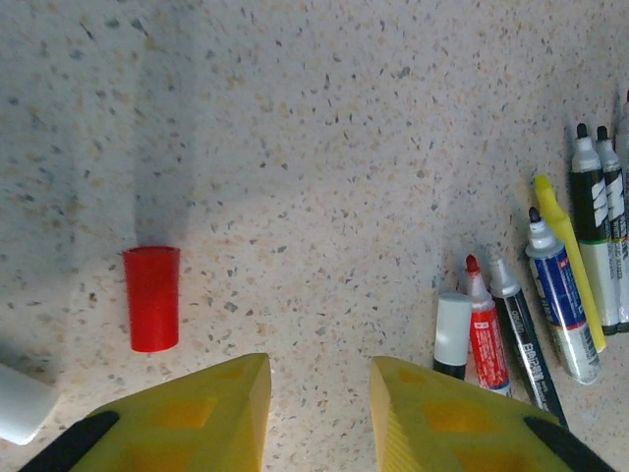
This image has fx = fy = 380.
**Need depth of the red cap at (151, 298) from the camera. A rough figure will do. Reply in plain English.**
The camera is 0.12 m from the red cap at (151, 298).

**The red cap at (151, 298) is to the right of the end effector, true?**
No

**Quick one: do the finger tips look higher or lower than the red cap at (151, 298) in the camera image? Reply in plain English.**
In the camera image, the finger tips appear lower than the red cap at (151, 298).

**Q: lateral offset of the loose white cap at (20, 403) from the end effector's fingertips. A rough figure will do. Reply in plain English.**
Best guess: 0.09 m left.

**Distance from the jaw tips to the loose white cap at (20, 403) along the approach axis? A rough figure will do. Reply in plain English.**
Roughly 0.01 m ahead of the tips.

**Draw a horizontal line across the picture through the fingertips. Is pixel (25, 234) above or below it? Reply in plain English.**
Pixel (25, 234) appears above the fingertips in the picture.

